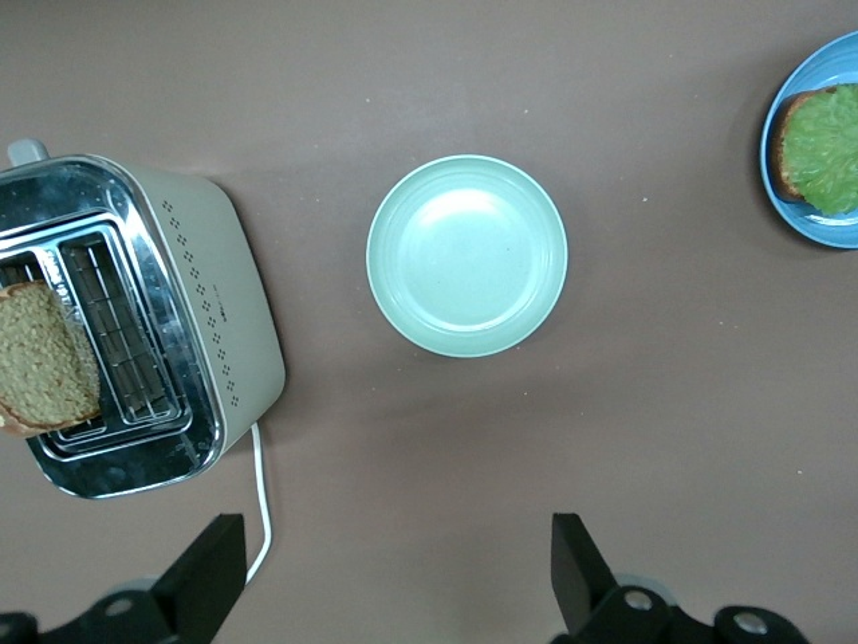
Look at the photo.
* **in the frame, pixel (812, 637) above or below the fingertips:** below
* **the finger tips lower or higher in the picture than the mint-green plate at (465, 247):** lower
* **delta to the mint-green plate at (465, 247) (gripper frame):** 1.7 inches to the right, 4.4 inches up, 14.8 inches forward
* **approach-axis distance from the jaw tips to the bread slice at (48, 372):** 8.1 inches
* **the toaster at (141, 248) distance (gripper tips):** 11.8 inches
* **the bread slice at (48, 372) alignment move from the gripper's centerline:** 10.5 inches to the left, 0.5 inches up
